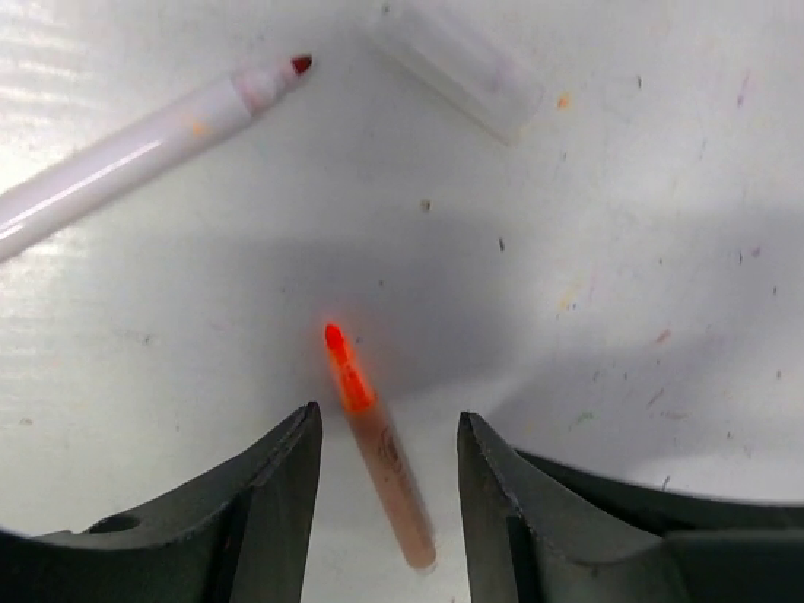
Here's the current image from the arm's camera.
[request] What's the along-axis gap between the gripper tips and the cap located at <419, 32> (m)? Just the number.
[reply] 0.052
